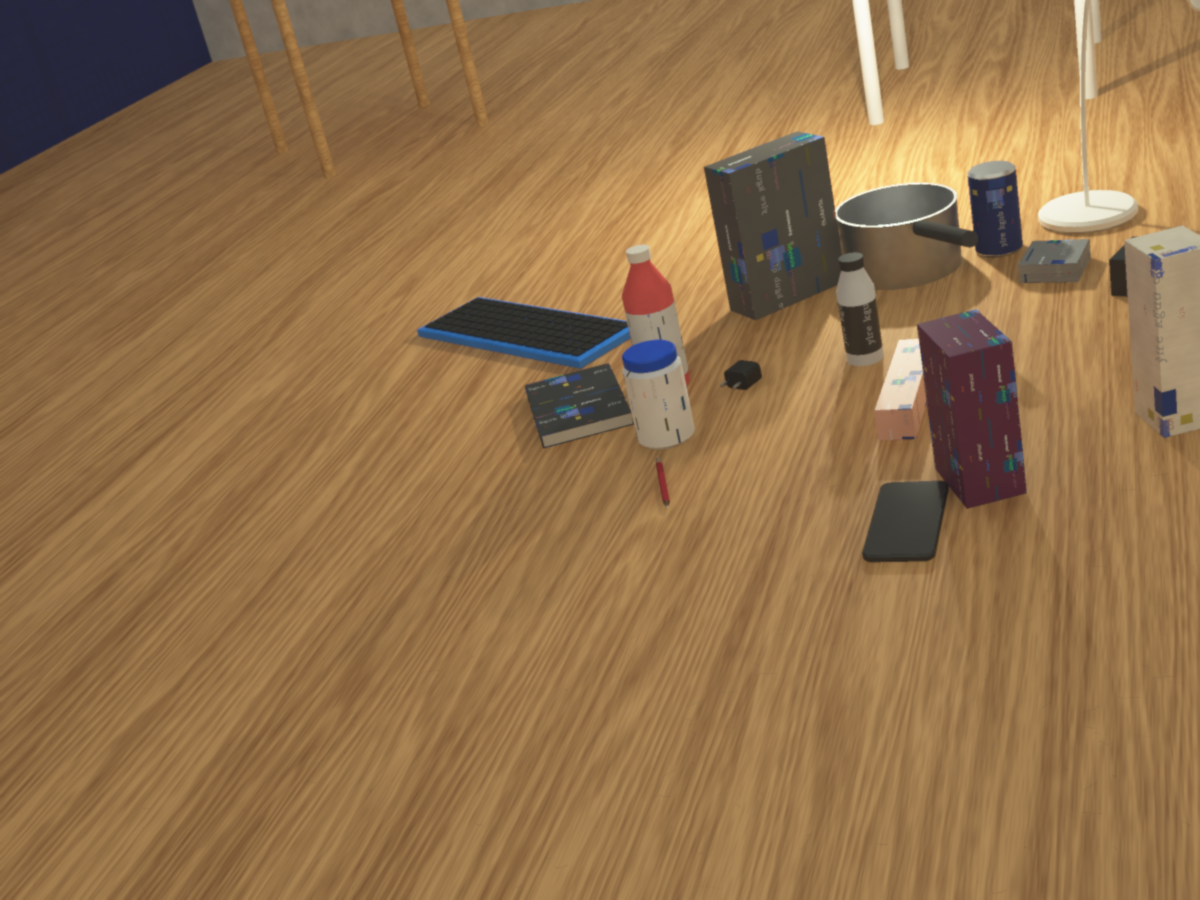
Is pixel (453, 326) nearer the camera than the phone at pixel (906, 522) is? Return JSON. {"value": false}
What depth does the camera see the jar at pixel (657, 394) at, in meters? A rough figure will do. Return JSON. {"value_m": 1.8}
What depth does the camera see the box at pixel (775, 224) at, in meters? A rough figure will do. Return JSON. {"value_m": 2.1}
